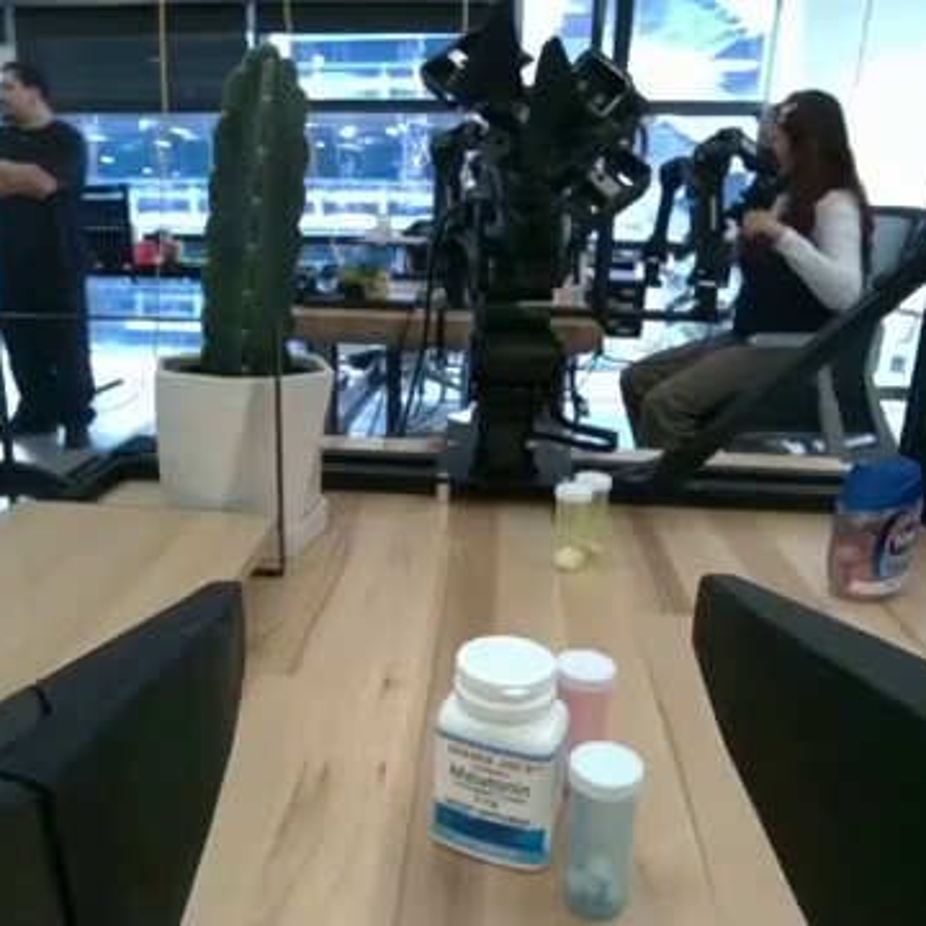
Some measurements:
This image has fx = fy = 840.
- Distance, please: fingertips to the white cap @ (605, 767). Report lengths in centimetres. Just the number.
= 21.7
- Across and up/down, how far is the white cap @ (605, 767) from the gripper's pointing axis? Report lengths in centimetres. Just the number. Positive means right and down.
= [+6.5, +14.6]
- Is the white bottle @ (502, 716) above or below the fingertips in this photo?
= below
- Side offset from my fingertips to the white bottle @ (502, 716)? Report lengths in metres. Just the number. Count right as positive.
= +0.030
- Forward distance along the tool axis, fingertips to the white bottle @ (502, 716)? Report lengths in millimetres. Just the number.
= 166
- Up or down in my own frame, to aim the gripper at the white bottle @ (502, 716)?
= down
